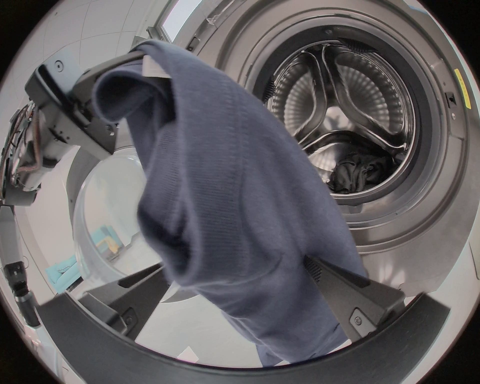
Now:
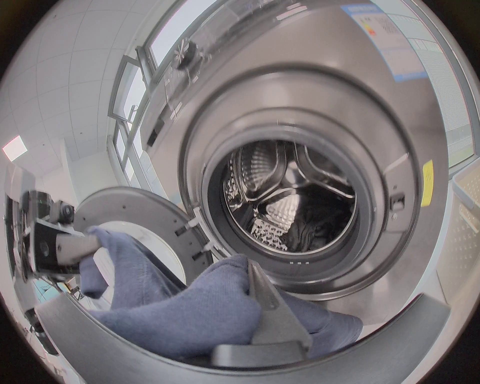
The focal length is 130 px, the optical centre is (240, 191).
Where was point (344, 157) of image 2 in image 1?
moved
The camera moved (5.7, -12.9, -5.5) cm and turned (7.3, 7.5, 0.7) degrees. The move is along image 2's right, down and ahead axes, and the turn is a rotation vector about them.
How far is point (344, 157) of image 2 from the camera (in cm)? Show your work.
In image 1: it moved, so can't triangulate
Estimated depth ≈ 12.0 cm
